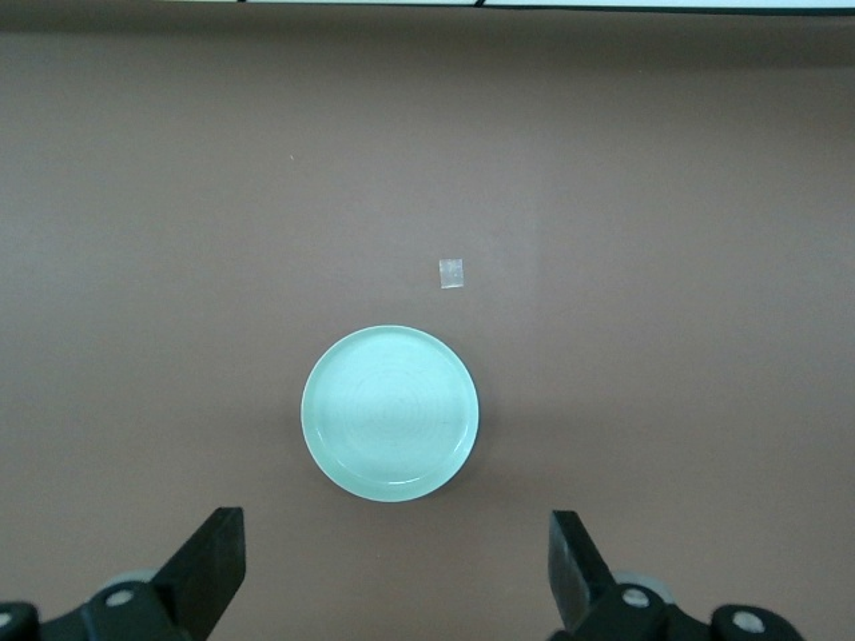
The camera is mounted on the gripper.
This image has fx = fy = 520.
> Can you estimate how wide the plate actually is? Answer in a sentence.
The real-world width of the plate is close to 19 cm.
